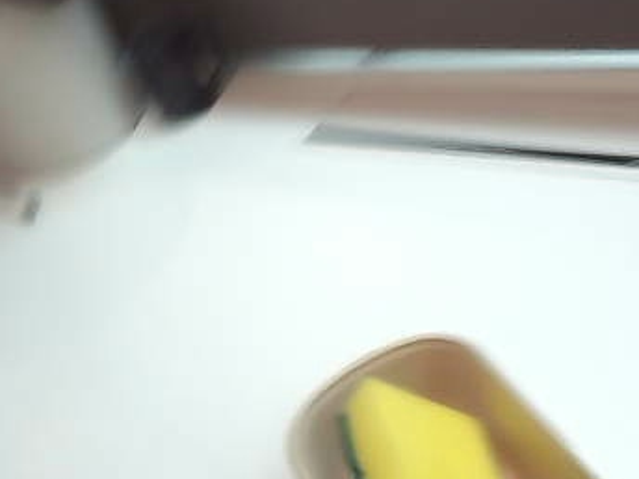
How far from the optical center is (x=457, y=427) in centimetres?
41.0

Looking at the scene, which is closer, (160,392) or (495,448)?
(495,448)

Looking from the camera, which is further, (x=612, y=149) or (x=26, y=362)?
(x=26, y=362)

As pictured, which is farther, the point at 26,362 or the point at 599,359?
the point at 26,362

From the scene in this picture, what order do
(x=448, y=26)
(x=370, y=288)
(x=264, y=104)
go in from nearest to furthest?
(x=370, y=288)
(x=448, y=26)
(x=264, y=104)

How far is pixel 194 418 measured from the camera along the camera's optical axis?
1.807 ft

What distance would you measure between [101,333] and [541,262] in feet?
1.14

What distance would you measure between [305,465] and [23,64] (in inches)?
25.36

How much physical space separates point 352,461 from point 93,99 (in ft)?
2.21

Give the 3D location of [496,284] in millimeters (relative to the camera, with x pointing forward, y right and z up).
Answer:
(544, 115, -30)

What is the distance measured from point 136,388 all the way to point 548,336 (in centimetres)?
28.7

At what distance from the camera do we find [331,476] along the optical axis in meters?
0.42

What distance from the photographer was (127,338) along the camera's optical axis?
2.145ft

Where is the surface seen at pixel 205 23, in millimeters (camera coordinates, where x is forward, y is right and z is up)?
(984, -133, 253)

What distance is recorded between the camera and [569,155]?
63.4 centimetres

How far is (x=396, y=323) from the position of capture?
21.71 inches

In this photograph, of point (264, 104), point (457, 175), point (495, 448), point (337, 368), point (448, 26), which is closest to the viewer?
point (495, 448)

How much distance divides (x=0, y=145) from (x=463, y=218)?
0.59 m

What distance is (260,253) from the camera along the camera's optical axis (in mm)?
683

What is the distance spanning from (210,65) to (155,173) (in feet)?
0.57

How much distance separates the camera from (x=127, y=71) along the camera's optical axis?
3.321 feet

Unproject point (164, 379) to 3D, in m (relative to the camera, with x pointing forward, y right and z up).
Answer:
(0.595, -0.107, -0.097)

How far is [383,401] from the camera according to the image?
41.0 cm
